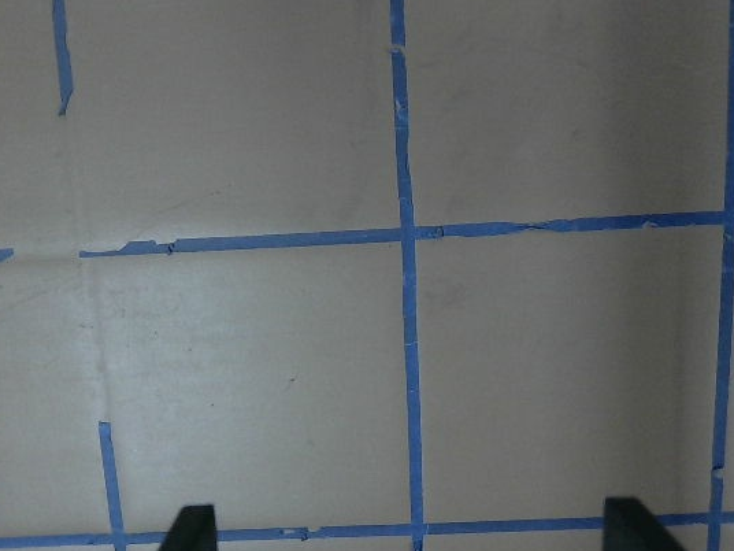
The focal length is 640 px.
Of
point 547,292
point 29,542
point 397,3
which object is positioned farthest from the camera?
point 29,542

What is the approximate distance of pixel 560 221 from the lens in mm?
476

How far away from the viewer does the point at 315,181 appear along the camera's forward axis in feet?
1.556

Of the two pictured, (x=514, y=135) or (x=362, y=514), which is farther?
(x=362, y=514)

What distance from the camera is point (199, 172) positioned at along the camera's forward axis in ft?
1.557

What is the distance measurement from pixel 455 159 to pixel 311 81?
0.390 feet

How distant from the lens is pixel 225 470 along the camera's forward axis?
0.510 meters

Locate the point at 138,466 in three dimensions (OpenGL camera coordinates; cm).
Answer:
(-18.4, -15.5, -51.0)

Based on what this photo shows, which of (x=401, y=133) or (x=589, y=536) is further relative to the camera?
(x=589, y=536)

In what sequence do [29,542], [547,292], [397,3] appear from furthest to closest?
[29,542] → [547,292] → [397,3]

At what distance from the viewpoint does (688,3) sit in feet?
1.483

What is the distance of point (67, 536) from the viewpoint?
52.1 cm

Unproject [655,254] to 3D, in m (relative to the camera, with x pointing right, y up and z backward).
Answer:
(0.215, 0.016, -0.479)

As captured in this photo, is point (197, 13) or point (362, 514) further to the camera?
point (362, 514)

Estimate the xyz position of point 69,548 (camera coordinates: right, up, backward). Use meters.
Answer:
(-0.248, -0.228, -0.522)

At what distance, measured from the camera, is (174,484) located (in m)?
0.512

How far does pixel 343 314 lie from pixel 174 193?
156 millimetres

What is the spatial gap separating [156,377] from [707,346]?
0.427 metres

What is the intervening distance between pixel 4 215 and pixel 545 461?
460 millimetres

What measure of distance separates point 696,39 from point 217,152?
0.353 metres

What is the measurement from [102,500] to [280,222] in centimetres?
27.3

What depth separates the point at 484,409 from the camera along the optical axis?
49.9cm

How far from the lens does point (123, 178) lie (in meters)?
0.476
